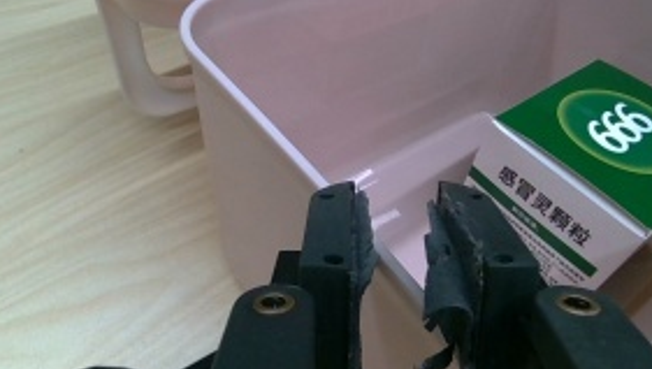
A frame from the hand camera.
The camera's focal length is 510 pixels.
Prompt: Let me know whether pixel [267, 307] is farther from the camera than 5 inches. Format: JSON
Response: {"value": false}

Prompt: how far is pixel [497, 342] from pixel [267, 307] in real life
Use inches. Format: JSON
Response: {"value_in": 1.4}

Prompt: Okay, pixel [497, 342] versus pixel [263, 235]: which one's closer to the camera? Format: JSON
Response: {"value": "pixel [497, 342]"}

